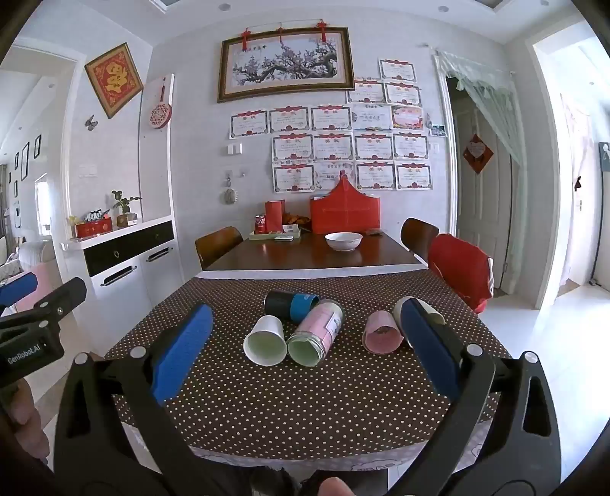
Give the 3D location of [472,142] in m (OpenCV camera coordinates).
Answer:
(1.745, -0.978, 1.858)

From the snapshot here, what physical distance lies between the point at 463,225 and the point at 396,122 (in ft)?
5.158

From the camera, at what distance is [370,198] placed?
4.318 feet

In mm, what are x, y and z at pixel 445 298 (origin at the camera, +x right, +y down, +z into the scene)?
(362, 162, 520)

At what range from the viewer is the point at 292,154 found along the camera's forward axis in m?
1.493

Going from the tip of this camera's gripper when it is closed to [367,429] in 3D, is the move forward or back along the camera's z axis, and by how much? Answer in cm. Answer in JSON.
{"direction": "forward", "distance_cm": 8.8}

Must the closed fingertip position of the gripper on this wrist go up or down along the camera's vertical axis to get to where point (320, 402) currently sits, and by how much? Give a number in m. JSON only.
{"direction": "down", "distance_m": 0.201}

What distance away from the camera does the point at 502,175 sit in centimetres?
158.5

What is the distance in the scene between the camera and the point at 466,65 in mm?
1181

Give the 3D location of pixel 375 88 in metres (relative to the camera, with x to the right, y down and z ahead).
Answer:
(0.478, -1.023, 1.342)

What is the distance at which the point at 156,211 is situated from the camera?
1.613 meters

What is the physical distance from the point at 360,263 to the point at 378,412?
631 mm

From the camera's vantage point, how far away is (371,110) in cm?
138.4

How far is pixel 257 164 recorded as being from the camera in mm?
1522

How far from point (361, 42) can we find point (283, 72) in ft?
2.107

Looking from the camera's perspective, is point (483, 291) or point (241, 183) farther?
point (241, 183)

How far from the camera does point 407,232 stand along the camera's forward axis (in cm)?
128.6

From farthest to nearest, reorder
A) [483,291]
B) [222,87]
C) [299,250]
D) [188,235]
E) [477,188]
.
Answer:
[477,188] → [188,235] → [222,87] → [299,250] → [483,291]

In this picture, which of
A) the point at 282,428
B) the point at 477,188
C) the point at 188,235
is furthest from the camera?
the point at 477,188

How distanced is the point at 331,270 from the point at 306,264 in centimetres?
12.0

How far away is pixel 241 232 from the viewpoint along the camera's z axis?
5.341ft

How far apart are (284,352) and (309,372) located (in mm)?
54

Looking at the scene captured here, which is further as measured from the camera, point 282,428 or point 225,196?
point 225,196

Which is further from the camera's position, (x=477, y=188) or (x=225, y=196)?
(x=477, y=188)

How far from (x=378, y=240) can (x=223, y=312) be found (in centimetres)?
87.5

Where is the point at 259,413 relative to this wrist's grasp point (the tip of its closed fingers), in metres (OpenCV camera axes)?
(-0.065, 0.210, 0.125)

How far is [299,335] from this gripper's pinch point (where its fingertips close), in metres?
0.257
